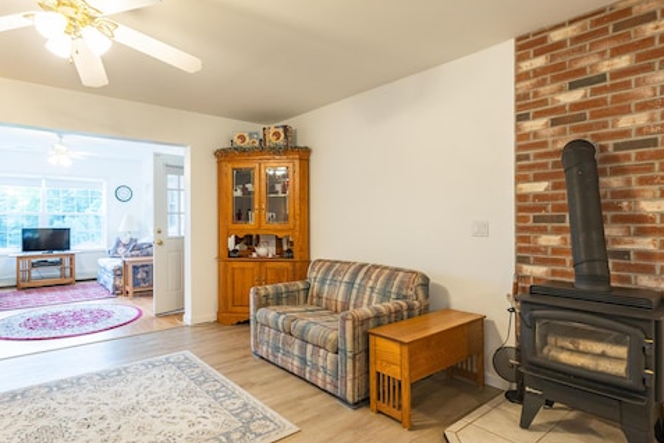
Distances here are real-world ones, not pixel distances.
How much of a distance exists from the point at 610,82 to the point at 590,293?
1280 millimetres

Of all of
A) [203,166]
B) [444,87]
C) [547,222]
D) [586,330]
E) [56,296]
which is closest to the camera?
[586,330]

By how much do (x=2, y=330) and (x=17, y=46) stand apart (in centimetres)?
315

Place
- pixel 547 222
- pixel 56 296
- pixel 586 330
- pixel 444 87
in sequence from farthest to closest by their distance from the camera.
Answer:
pixel 56 296, pixel 444 87, pixel 547 222, pixel 586 330

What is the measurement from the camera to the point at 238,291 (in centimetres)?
445

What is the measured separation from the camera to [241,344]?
375 centimetres

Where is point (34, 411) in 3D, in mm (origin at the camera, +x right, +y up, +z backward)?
(-1892, -1205, -2344)

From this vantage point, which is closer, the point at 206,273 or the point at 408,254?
the point at 408,254

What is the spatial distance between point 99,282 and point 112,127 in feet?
14.6

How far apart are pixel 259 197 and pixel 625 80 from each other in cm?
330

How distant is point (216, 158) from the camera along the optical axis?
14.9ft

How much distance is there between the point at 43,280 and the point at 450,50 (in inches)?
297

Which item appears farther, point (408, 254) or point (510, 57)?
point (408, 254)

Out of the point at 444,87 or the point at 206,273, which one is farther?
the point at 206,273

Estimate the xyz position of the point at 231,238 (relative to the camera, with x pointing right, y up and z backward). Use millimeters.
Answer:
(-1193, -205, -4535)

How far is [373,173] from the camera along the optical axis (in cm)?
378

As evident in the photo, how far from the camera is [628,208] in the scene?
2.39 meters

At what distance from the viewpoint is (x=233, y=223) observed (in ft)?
14.9

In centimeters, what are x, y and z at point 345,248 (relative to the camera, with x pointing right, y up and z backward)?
(13, -28, -411)

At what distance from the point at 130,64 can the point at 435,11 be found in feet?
7.42

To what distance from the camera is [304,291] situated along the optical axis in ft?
12.4

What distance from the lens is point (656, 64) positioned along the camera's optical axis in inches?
91.1

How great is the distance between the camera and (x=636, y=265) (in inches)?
93.4
